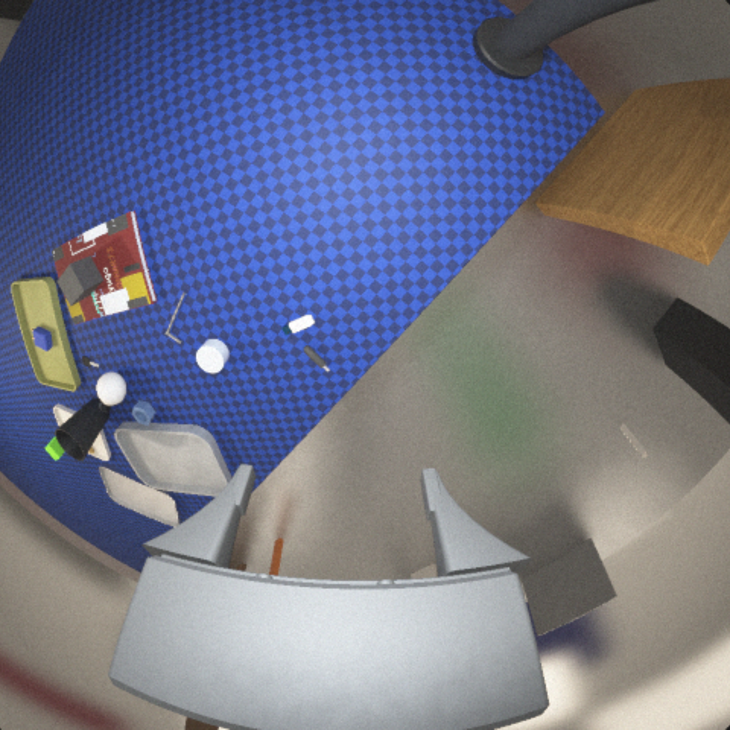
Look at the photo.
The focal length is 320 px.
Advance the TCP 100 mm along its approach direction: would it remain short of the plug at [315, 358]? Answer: Yes.
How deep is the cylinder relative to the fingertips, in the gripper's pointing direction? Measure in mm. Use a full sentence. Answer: Moving straight along its axis, the tool tip reaches the level of the cylinder after 272 mm.
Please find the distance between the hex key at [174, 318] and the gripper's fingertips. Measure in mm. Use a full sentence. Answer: The hex key at [174, 318] sits 393 mm from the gripper's fingertips.
